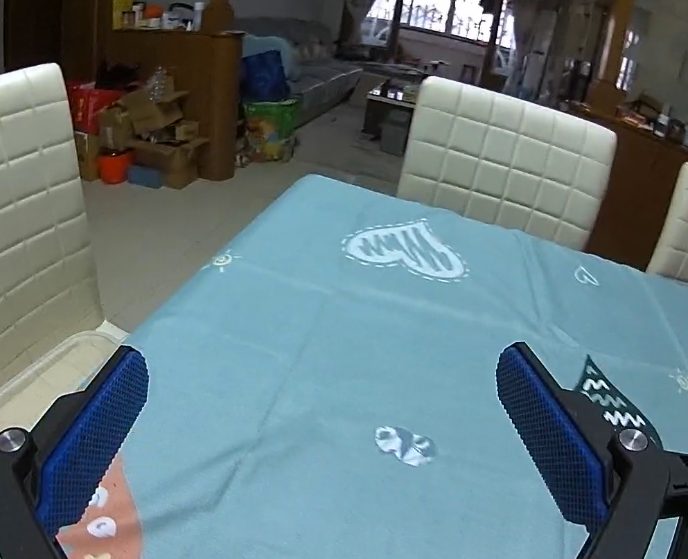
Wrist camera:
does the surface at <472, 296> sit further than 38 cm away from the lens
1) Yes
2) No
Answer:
1)
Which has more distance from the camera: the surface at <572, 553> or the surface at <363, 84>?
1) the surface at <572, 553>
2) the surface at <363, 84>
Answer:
2)
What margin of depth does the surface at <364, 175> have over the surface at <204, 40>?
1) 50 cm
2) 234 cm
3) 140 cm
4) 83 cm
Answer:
4)
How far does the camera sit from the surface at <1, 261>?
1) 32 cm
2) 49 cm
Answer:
2)
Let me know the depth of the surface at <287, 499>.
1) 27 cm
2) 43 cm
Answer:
1)
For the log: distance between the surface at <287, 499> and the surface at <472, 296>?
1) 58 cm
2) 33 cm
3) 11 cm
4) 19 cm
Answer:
2)
